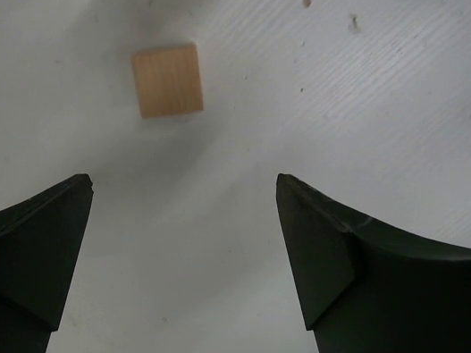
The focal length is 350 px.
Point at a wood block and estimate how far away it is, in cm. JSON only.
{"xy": [167, 73], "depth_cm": 15.6}
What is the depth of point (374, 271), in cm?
6.8
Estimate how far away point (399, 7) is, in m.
0.17
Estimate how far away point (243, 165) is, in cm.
20.3
